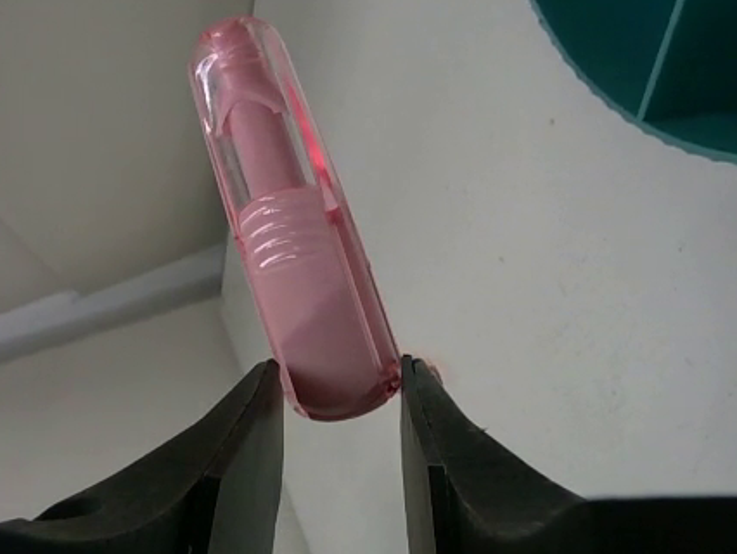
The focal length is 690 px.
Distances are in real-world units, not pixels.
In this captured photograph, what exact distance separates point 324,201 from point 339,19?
1.216 feet

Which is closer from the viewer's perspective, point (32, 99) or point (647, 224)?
point (647, 224)

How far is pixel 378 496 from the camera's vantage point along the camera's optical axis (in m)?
0.65

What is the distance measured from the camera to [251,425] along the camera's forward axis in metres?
0.10

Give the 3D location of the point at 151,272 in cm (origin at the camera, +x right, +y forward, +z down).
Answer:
(-32.4, 102.2, -0.6)

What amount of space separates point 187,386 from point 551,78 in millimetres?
867

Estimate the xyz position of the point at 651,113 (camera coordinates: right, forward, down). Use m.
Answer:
(0.061, 0.147, -0.035)

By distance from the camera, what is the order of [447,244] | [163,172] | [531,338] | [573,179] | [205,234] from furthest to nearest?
[205,234], [163,172], [447,244], [531,338], [573,179]

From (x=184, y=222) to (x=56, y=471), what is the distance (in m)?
0.40

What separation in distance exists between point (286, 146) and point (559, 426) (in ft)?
0.90

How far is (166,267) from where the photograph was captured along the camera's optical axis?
1.04 meters

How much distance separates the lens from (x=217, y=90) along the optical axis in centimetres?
13.8

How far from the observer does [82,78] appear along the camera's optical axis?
2.069 feet

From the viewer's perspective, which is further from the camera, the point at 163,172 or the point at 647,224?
the point at 163,172

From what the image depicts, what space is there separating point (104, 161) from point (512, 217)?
1.783ft

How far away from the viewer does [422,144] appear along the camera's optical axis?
414 millimetres

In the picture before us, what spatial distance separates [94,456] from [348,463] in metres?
0.47

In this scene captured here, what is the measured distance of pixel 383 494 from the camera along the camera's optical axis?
63.4 cm

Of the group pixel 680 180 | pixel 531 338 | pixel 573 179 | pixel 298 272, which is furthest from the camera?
pixel 531 338

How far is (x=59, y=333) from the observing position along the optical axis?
3.424 ft

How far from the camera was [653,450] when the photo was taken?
0.30m

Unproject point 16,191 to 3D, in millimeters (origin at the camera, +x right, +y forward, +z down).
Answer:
(-373, 720, -91)

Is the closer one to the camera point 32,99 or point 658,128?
point 658,128
